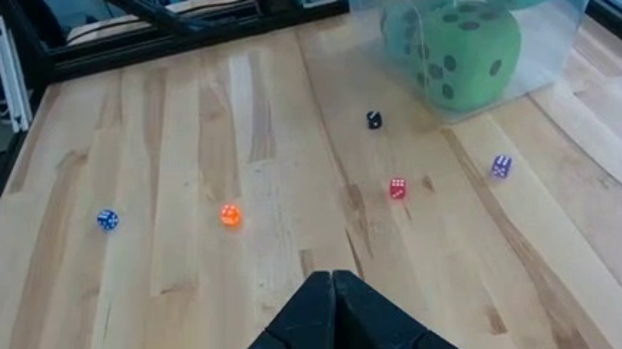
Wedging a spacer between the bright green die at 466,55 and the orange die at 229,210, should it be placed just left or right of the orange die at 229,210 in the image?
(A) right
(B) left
(A)
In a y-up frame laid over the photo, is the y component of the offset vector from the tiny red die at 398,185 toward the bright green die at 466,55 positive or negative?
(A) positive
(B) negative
(A)
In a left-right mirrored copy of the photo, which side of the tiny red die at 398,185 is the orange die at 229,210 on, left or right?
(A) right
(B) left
(A)
